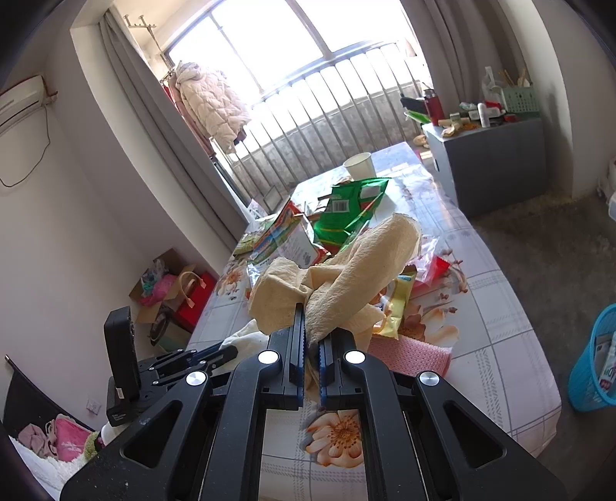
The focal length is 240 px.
Camera distance of point (125, 209)?
(A) 39.6 cm (B) 69.8 cm (C) 217.3 cm (D) 123.2 cm
D
How far is point (404, 175) to point (320, 337)?
(A) 54.4 cm (B) 33.0 cm
A
Point (320, 337) — depth?
(A) 15.1 cm (B) 5.6 cm (C) 9.2 cm (D) 3.4 cm
C
From the camera, how far is point (404, 175)?
(A) 24.7 cm (B) 53.6 cm
B
